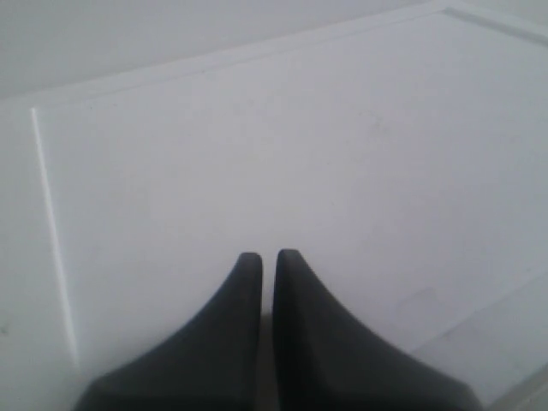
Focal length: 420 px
Query: how far away is pixel (447, 188) from the camera in this shot
(in inches) Roughly is fine. Spell it out.
Result: Seven inches
Query: the depth at pixel (521, 174), in inches? Roughly is fine. Spell it out.
Result: Seven inches
Query: Need the farther of pixel (63, 243) and pixel (116, 20) from the camera.
Result: Pixel (116, 20)
Query: Which is nearer in depth, pixel (153, 209) or pixel (349, 376)?
Result: Pixel (349, 376)
Query: Give me the depth of pixel (300, 239). (in inches) Roughly is fine. Spell it out.
Result: Six inches
